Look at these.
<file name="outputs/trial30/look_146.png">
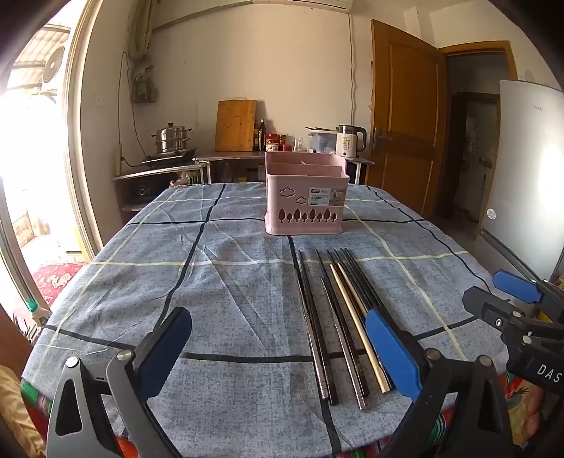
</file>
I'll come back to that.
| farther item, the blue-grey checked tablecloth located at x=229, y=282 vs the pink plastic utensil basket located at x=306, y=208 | the pink plastic utensil basket |
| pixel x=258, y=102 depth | 1466 millimeters |
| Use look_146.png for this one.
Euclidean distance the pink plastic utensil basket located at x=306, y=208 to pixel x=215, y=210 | 213 millimeters |
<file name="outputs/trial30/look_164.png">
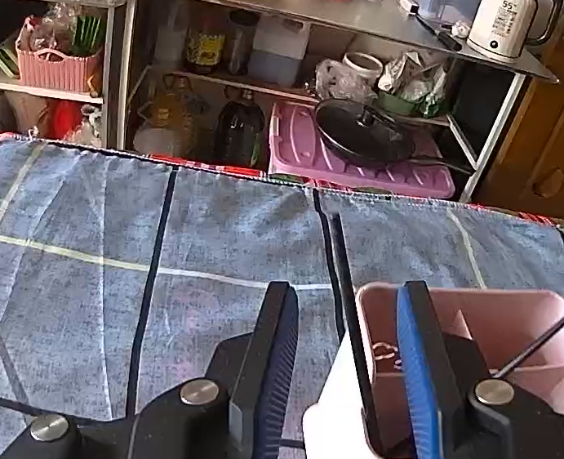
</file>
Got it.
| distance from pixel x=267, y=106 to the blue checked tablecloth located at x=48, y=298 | 1294 millimeters |
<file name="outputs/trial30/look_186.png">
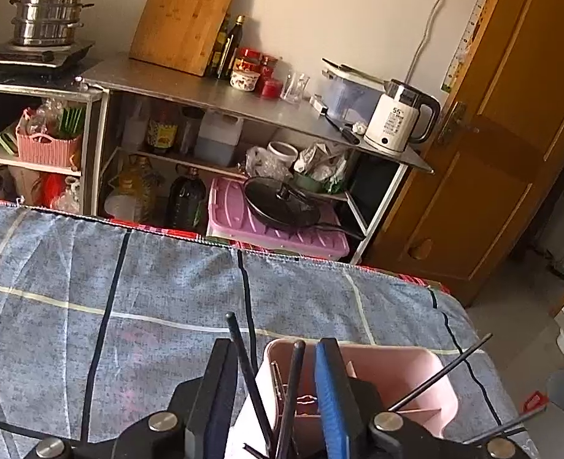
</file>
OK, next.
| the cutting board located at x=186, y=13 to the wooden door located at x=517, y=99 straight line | 1333 millimeters |
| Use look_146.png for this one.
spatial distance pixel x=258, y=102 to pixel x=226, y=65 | 463 millimeters |
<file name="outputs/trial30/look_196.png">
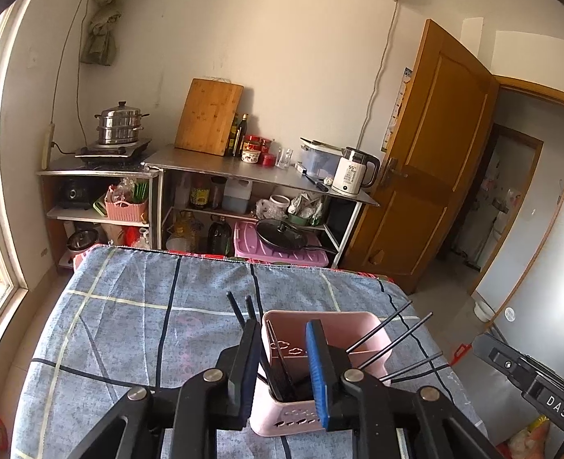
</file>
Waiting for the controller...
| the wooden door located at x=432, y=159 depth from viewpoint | 1336 millimeters |
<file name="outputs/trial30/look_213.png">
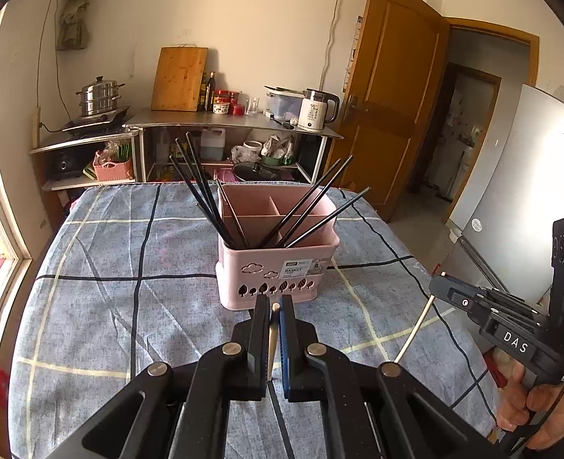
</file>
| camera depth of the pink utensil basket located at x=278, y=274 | 302 millimeters |
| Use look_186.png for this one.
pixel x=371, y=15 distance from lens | 1360 millimeters |
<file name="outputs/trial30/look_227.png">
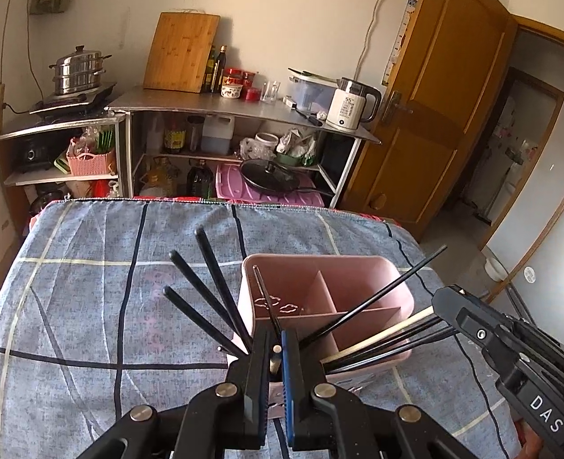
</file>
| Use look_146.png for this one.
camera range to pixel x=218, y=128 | 1494 millimeters |
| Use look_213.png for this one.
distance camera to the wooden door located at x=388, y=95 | 1298 millimeters |
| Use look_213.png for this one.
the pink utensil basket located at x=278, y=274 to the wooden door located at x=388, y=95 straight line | 1548 millimeters |
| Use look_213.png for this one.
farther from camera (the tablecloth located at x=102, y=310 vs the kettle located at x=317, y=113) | the kettle |
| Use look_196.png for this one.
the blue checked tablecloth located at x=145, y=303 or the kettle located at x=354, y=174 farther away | the kettle |
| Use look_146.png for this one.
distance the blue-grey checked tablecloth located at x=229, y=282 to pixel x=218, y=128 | 1625 millimeters |
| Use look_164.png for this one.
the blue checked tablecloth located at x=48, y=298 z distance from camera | 380 millimeters |
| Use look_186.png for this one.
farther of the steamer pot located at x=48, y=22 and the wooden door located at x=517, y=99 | the wooden door |
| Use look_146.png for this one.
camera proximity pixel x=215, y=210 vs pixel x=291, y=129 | pixel x=215, y=210 |
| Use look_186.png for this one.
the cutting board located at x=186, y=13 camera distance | 1214 millimeters |
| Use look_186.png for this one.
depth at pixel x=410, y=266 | 1688 millimeters |
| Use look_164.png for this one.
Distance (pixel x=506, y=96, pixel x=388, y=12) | 406 millimeters |
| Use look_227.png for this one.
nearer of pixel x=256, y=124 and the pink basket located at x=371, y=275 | the pink basket located at x=371, y=275 |
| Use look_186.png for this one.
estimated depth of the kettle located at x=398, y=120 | 1163 millimeters |
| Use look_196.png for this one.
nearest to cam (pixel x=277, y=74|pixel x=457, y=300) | pixel x=277, y=74 |
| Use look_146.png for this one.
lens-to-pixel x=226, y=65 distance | 1262 millimeters |
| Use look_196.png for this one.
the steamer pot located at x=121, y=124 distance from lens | 995 millimeters |
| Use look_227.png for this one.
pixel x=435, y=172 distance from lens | 1540 millimeters |
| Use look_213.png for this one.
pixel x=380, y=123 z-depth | 1422 millimeters |
